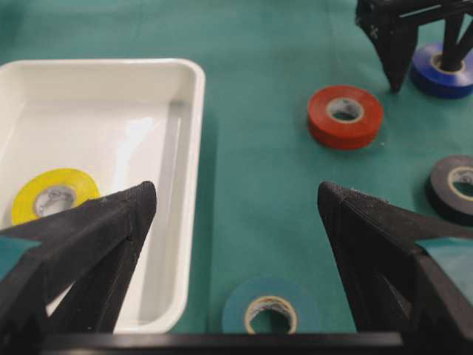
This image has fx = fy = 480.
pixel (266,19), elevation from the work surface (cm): 0.0
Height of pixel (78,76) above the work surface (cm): 2.9
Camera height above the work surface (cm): 35.6
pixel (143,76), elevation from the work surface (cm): 2.9
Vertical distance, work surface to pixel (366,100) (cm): 1.9
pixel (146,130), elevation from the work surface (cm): 0.0
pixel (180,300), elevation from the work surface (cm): 4.1
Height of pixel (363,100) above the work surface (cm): 1.9
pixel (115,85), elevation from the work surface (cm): 1.9
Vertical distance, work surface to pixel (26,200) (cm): 2.2
